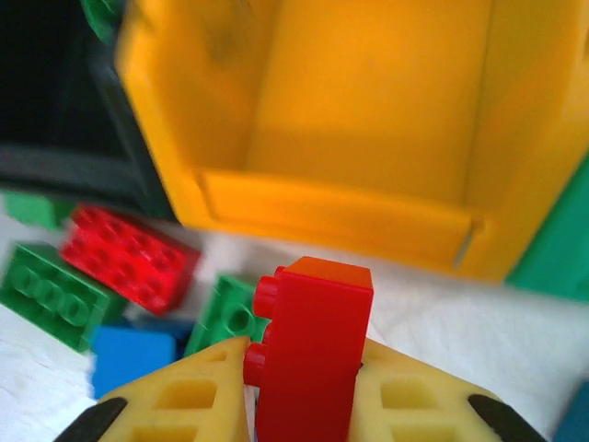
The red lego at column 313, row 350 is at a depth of 7 cm.
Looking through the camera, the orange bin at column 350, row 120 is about 17 cm away.
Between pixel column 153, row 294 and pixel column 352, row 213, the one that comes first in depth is pixel column 352, row 213.
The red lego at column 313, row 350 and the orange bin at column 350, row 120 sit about 12 cm from each other.
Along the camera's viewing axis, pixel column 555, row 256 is 10 cm out.
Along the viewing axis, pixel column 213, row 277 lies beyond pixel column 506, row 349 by 3 cm.
